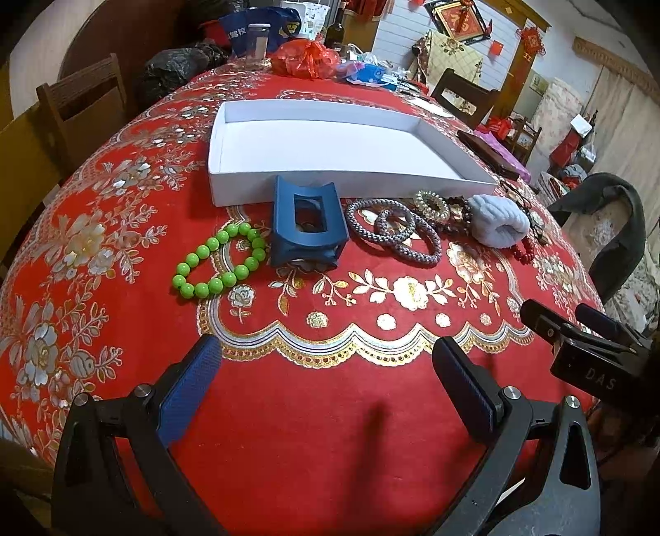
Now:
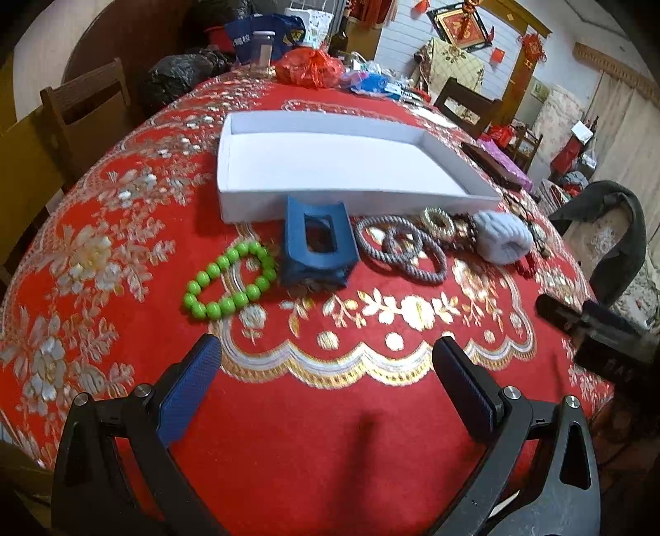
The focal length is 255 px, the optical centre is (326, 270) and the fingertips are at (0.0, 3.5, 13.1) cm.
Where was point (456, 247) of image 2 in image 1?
[450, 229]
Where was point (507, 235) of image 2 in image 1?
[503, 218]
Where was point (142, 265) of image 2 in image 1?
[134, 249]
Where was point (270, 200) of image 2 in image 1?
[261, 182]
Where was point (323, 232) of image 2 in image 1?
[313, 213]
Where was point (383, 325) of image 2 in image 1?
[374, 304]
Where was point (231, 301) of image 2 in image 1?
[219, 281]
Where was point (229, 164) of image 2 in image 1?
[222, 150]
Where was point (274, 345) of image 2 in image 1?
[262, 324]
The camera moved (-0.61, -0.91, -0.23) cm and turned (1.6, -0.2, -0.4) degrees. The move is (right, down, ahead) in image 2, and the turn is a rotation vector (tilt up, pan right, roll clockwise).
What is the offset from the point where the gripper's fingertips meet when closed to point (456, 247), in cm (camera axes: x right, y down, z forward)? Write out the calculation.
Same point in image 1: (450, 229)
Lens distortion: too large to triangulate
Depth by eye ≈ 22.2 cm
Right of the camera ≈ 12.5 cm
Down from the camera ≈ -2.2 cm
Offset = (right, down, depth) − fingertips = (12.5, -2.2, 22.2) − (0.0, 3.5, 13.1) = (12.5, -5.7, 9.1) cm
Would the fingertips close on that exact spot? no
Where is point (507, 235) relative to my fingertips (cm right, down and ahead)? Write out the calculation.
Same point in image 1: (503, 218)
Lens distortion: too large to triangulate
Depth by eye ≈ 19.8 cm
Right of the camera ≈ 17.4 cm
Down from the camera ≈ -3.3 cm
Offset = (right, down, depth) − fingertips = (17.4, -3.3, 19.8) − (0.0, 3.5, 13.1) = (17.4, -6.8, 6.7) cm
Would the fingertips close on that exact spot? no
